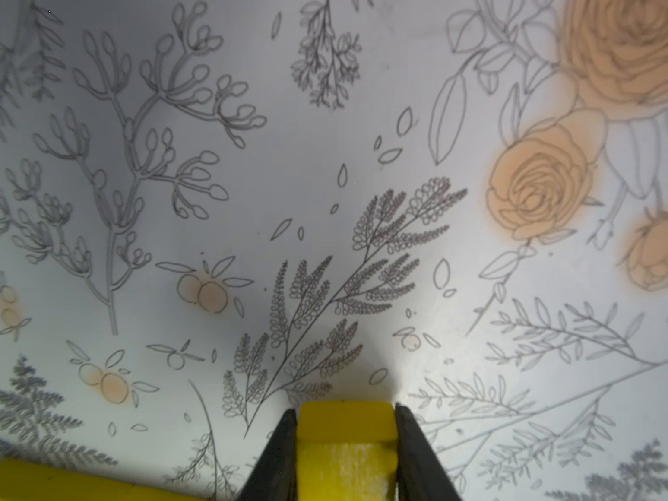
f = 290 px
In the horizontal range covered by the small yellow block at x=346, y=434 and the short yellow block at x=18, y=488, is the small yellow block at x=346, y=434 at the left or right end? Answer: right
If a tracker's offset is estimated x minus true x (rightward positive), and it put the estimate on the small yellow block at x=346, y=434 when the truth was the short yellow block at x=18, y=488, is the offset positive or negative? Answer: positive
